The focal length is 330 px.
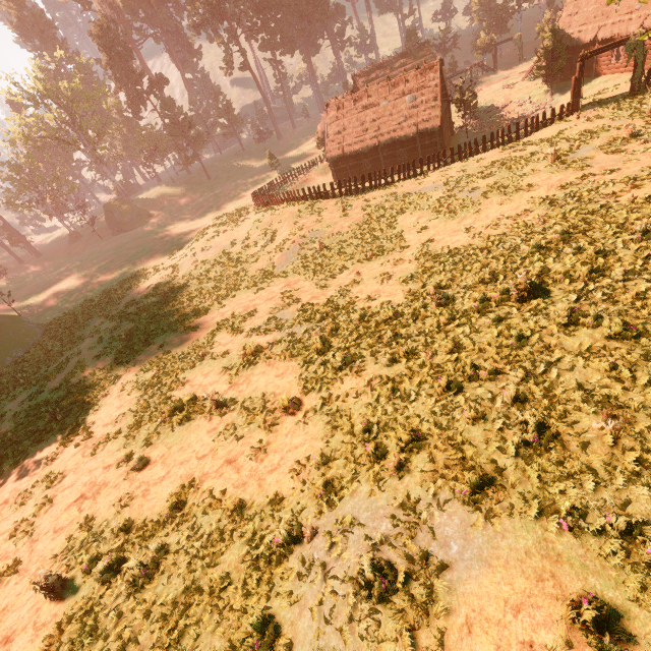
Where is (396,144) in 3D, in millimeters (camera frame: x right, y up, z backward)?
(7330, 18721, -33750)

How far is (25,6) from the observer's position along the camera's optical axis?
63.7 meters

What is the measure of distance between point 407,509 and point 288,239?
2039 centimetres

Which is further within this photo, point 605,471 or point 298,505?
point 298,505

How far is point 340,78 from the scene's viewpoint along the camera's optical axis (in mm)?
75250

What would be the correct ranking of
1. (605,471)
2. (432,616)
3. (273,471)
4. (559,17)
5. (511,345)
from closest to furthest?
(432,616), (605,471), (511,345), (273,471), (559,17)

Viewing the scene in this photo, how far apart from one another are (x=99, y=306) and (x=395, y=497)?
1277 inches

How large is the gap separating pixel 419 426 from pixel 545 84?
159ft

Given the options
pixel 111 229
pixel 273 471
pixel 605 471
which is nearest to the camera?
pixel 605 471

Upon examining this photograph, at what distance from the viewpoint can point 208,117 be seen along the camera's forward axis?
66.6m

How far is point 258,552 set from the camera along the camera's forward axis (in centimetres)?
684

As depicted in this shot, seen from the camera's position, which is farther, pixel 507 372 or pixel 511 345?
pixel 511 345

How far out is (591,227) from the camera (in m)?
11.9

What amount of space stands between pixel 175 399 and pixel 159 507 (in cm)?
495

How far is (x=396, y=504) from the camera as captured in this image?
6.19m

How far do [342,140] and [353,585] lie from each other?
129 ft

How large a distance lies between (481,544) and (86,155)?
71946 millimetres

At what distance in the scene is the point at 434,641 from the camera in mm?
4195

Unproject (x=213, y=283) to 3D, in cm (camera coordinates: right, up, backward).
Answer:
(-832, 312, -2409)

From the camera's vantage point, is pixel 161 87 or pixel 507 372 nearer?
pixel 507 372

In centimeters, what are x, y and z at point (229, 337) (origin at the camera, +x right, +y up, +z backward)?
(-492, -60, -1667)

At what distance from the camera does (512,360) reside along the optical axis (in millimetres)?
7766

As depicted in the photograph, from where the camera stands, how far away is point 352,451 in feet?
26.0
